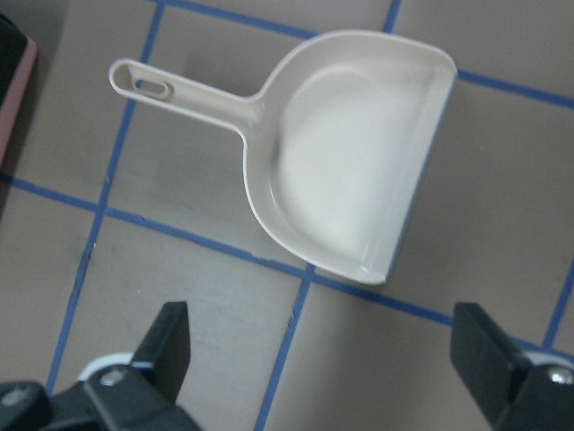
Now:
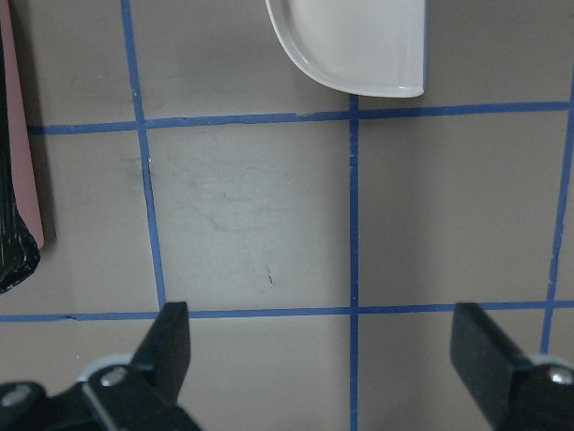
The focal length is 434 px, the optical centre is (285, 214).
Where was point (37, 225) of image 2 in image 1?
out of view
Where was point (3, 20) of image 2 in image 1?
[18, 75]
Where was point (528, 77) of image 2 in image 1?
[502, 304]
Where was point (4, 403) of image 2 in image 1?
on the gripper
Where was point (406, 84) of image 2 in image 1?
[370, 267]
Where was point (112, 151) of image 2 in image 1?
[63, 223]
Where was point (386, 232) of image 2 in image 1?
[302, 412]
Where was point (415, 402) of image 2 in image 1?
out of view
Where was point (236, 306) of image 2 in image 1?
hidden
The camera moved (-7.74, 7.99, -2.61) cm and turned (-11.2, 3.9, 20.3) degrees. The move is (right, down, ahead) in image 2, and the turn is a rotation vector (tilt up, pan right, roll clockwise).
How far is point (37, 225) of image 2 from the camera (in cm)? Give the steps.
Match in image 1: out of view, so can't triangulate
Estimated depth ≈ 49.1 cm
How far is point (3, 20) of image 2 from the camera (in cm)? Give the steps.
Match in image 1: (18, 75)
Lens distortion: small
With the camera's turn undone = (18, 75) rotated by (11.2, -3.9, -20.3) degrees = (-96, 89)
Shift in x = -96 - 3 = -99 px
Pixels from centre = -96 - 285 = -381 px
Depth = (focal length × move right - pixels from centre × move ahead) / shift = (434 × (-7.74) - (-381) × (-2.61)) / (-99) = (-3359.16 - 994.41) / (-99) = -4353.57 / (-99) = 44.0 cm
